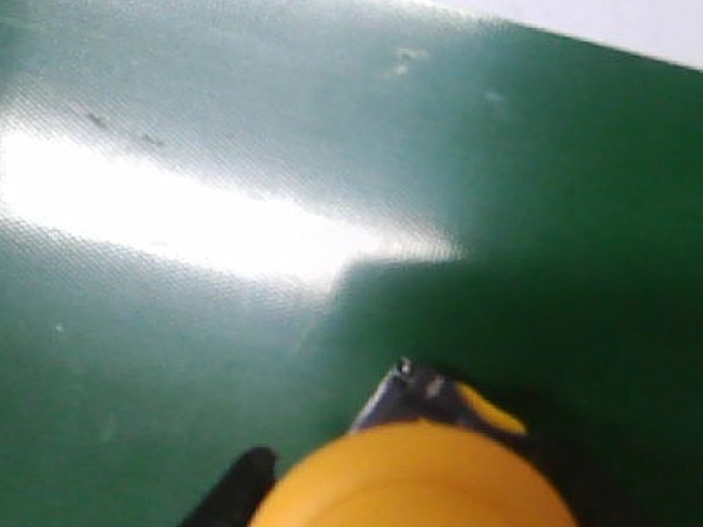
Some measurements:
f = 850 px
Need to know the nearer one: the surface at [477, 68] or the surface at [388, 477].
Looks like the surface at [388, 477].
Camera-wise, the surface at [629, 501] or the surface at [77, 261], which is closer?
The surface at [629, 501] is closer.
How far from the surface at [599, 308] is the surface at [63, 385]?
Estimated: 4.1 inches.
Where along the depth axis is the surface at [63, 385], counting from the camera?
It's about 6.7 inches away.
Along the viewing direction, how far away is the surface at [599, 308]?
That's 6.3 inches.
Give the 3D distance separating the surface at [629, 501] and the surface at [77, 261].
About 4.6 inches, straight-line.
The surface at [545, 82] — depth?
Maybe 6.4 inches.
